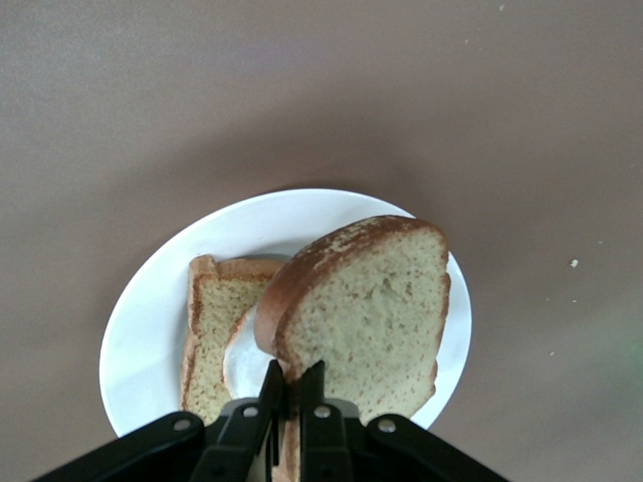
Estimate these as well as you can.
1. Find a small white plate. Give the pixel, then the depth in cm.
(150, 331), 21 cm
2. Is it point (134, 200) or point (453, 140) that's closer to the camera?
point (134, 200)
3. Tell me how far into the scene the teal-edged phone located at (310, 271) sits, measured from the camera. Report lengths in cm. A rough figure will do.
not in view
